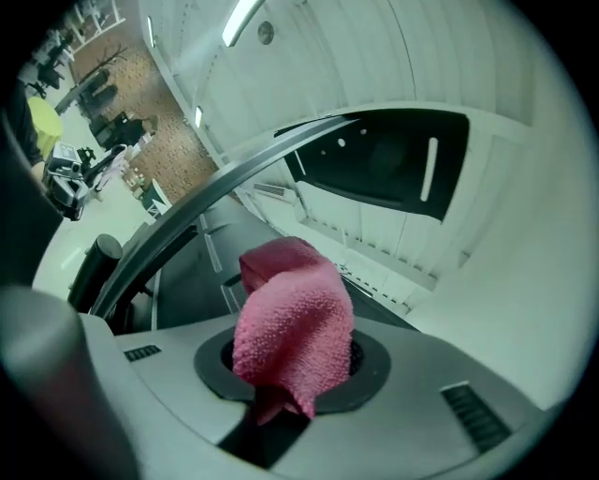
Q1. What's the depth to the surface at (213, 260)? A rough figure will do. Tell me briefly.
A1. That's 19 cm.

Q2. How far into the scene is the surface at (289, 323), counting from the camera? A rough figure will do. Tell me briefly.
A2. Looks like 6 cm.

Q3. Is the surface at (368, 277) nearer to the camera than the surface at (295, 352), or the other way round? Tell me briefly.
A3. Looks like the surface at (295, 352).

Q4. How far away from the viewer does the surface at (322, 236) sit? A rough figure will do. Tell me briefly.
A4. Estimated at 256 cm.

